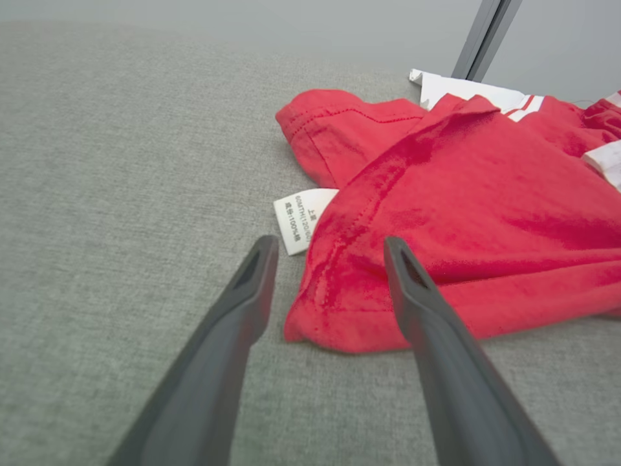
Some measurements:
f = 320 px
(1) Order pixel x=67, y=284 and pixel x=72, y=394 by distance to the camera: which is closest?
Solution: pixel x=72, y=394
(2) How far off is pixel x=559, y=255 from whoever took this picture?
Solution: 136 millimeters
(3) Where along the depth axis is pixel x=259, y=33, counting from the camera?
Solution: 585 millimeters
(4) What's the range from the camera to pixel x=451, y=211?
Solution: 146 millimeters
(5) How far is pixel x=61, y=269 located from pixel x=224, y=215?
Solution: 64 millimeters
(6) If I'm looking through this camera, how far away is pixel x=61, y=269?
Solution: 128 millimeters
